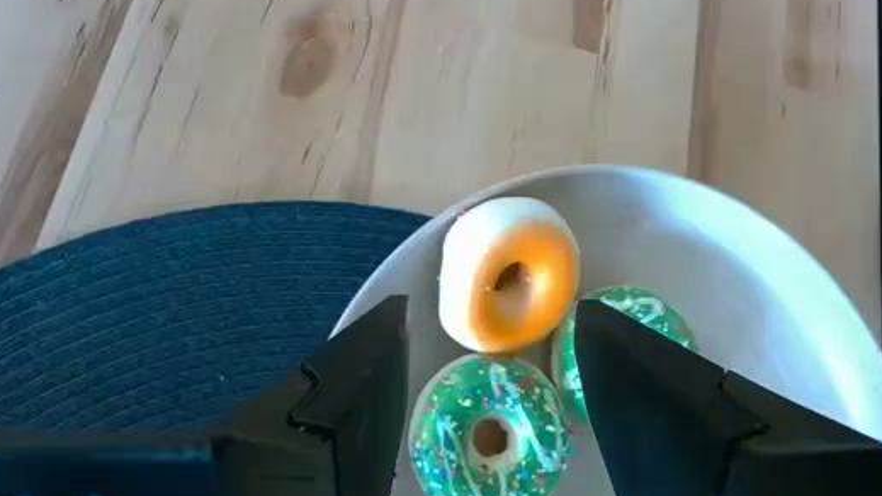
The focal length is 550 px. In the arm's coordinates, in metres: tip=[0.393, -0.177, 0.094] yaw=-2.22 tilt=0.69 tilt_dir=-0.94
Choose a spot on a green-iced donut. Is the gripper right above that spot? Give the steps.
Green-iced donut: at (488, 423)
Where the gripper would land: (434, 358)
Offset right in the image ≈ 0.017 m
Offset up in the image ≈ -0.020 m
Image right, in the arm's axes = (cos(yaw), sin(yaw)) = (cos(-2.22), sin(-2.22)) = (-0.605, -0.797)
Image up, in the arm's axes = (-sin(yaw), cos(yaw)) = (0.797, -0.605)
Move = offset right × image right + offset up × image up = 0.017 × (-0.605, -0.797) + (-0.020) × (0.797, -0.605) = (-0.026, -0.001) m
New position = tip + move = (0.393, -0.177) + (-0.026, -0.001) = (0.367, -0.178) m
Length of the move = √((-0.026)² + (-0.001)²) = 0.026 m
Lined up (within 0.02 m)? 0.026 ≥ 0.02, so no
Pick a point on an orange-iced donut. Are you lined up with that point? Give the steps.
Orange-iced donut: at (505, 276)
Where the gripper would land: (434, 358)
Offset right in the image ≈ 0.020 m
Offset up in the image ≈ 0.024 m
Image right, in the arm's axes = (cos(yaw), sin(yaw)) = (cos(-2.22), sin(-2.22)) = (-0.605, -0.797)
Image up, in the arm's axes = (-sin(yaw), cos(yaw)) = (0.797, -0.605)
Move = offset right × image right + offset up × image up = 0.020 × (-0.605, -0.797) + 0.024 × (0.797, -0.605) = (0.007, -0.030) m
New position = tip + move = (0.393, -0.177) + (0.007, -0.030) = (0.400, -0.207) m
Length of the move = √(0.007² + (-0.030)²) = 0.031 m
Lined up (within 0.02 m)? 0.031 ≥ 0.02, so no
